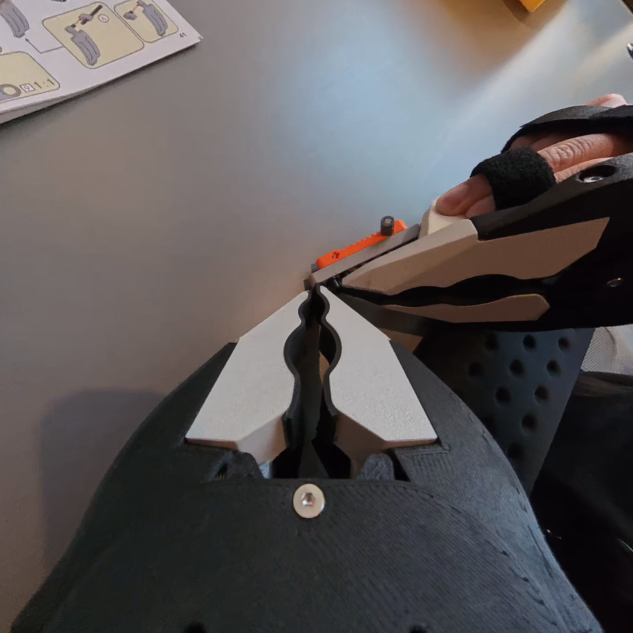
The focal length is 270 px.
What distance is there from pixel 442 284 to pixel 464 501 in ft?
0.299

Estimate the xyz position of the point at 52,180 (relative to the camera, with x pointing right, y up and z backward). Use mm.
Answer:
(-128, 66, -129)

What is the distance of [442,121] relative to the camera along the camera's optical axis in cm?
21.9

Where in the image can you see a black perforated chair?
[513, 394]

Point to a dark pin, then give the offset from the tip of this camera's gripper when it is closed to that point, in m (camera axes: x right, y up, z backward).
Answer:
(387, 226), offset (0.039, 0.035, 0.009)

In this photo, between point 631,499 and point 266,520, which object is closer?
point 266,520

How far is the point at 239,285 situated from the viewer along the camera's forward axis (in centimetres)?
14.6

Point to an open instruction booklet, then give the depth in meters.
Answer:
[68, 51], 0.140 meters

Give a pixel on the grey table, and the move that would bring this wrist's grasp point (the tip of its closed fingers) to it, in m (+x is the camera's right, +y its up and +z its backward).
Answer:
[205,205], offset (-0.062, 0.048, 0.004)

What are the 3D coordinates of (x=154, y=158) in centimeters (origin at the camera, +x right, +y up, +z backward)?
(-8.9, 8.6, -14.5)

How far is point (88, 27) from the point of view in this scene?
0.146 metres

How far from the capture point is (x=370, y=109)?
0.199m

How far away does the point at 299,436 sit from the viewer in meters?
0.139

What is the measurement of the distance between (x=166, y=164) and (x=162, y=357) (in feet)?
0.348

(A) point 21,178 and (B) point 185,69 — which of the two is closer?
(A) point 21,178

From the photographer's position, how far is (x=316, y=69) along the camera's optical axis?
0.190m

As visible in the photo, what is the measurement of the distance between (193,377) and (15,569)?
110 millimetres

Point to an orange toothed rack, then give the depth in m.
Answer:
(356, 248), 0.152 m

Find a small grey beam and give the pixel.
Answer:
(376, 250)

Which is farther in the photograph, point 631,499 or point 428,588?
point 631,499

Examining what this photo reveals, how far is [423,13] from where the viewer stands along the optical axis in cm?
23.8

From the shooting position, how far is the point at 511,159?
10.8 centimetres

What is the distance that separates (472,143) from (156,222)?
0.252 meters
